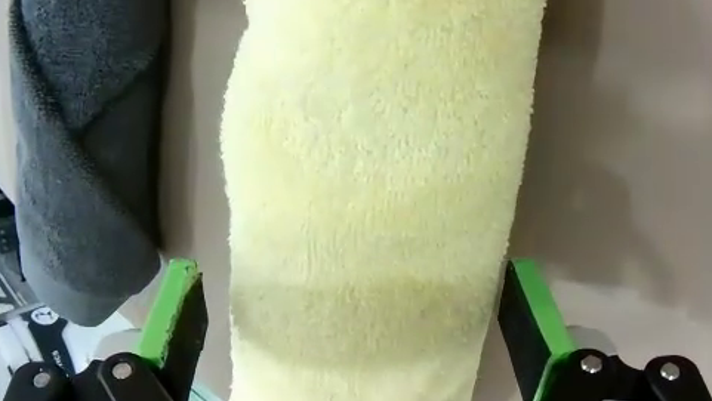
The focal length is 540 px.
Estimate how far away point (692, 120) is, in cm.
13.1
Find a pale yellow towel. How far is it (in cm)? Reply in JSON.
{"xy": [384, 130], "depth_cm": 12.0}
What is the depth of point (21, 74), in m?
0.214
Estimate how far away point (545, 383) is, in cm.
9.3
